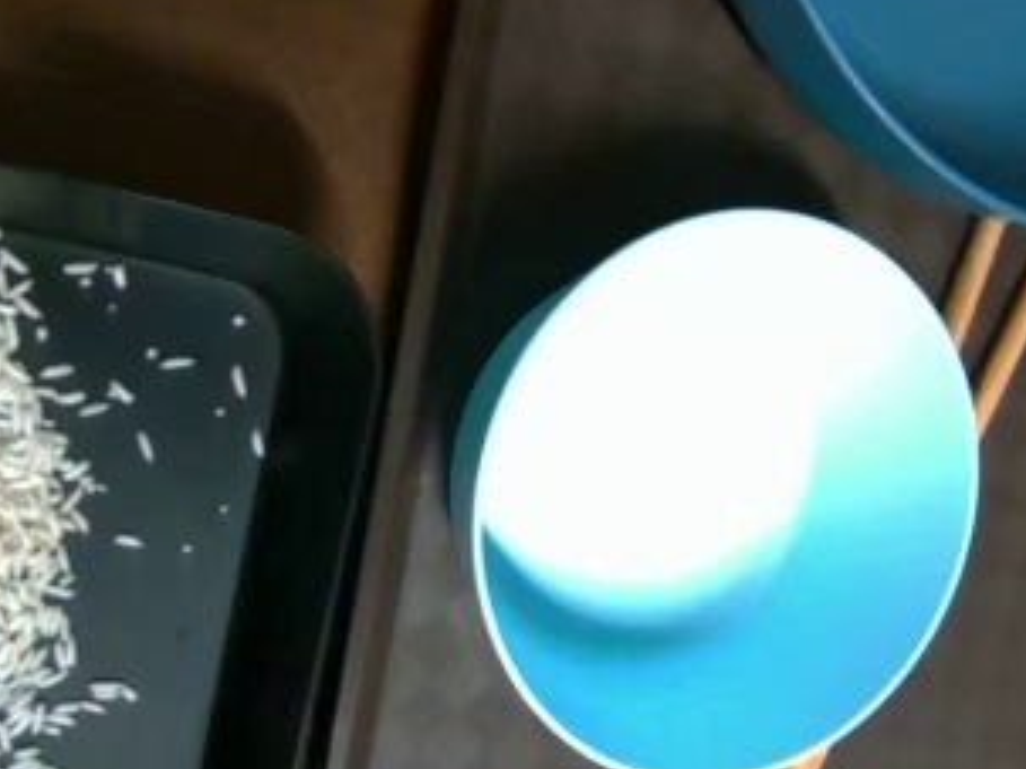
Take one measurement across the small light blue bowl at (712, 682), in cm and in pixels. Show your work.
Actual span ≈ 11.4 cm
Edges: (477, 581), (975, 415)
Span in the image = √((975 - 477)² + (581 - 415)²) = 525 px
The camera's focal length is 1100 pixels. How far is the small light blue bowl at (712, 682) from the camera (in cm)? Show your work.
Distance = focal length · actual span / span in the image = 1100 · 11.4 / 525 = 23.9 cm
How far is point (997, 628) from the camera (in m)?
0.311
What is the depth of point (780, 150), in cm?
26.8
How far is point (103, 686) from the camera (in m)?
0.236
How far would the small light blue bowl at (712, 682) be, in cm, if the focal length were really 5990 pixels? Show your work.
Distance = focal length · actual span / span in the image = 5990 · 11.4 / 525 = 130.1 cm
